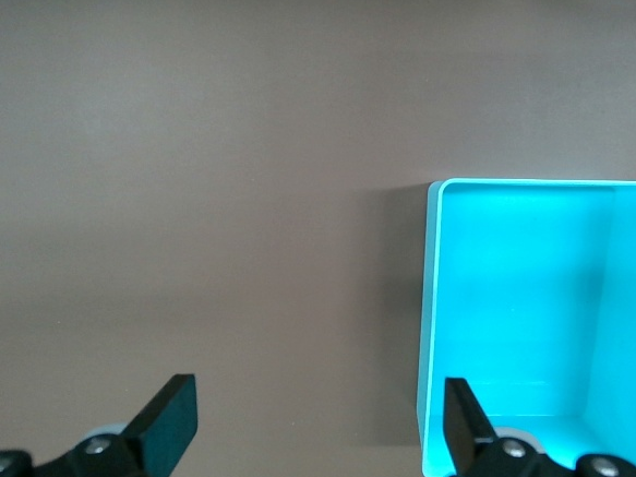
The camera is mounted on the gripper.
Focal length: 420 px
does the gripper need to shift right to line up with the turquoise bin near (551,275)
yes
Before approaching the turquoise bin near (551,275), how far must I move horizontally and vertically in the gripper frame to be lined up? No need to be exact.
right 25 centimeters; down 3 centimeters
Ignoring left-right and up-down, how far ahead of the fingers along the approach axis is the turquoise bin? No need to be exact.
about 34 centimeters
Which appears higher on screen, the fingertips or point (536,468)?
the fingertips
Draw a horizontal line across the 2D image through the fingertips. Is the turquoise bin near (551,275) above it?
yes
